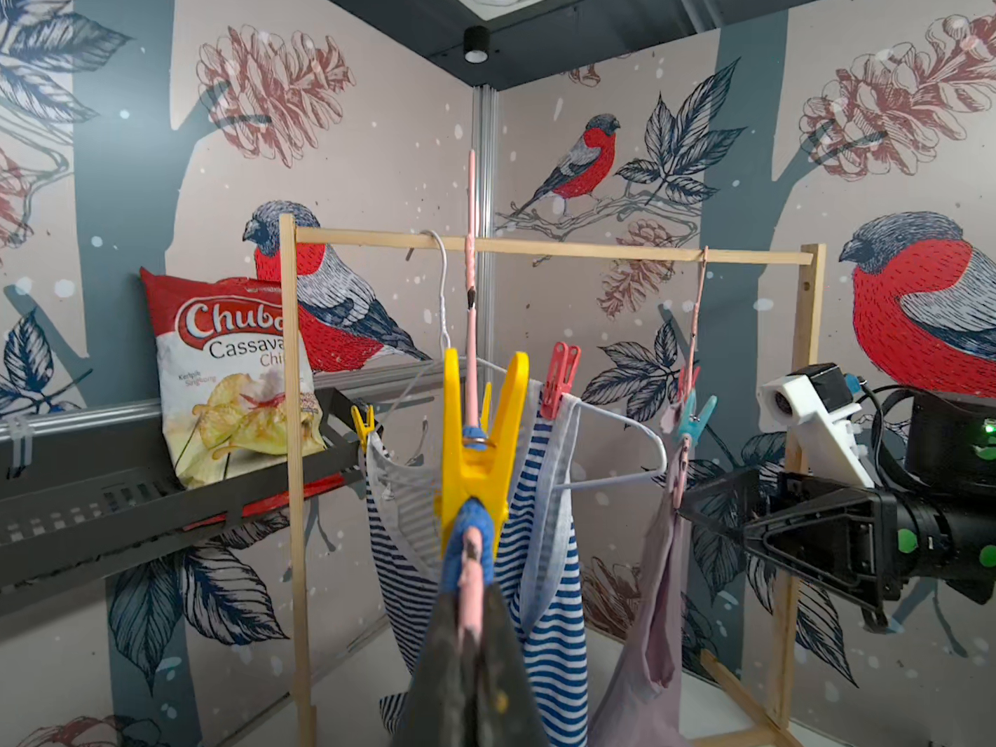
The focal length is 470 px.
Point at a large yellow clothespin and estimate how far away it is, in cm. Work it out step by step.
Pixel: (476, 470)
Edge pixels: (443, 451), (516, 453)
Apparent size = sqrt((516 - 443)**2 + (453 - 451)**2) = 73 px
True size ~ 1.7 cm
Distance from the camera = focal length * true size / apparent size = 470 * 1.7 / 73 = 10.9 cm
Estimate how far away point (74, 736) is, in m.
0.51
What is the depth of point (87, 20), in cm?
47.3
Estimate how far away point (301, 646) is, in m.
0.48
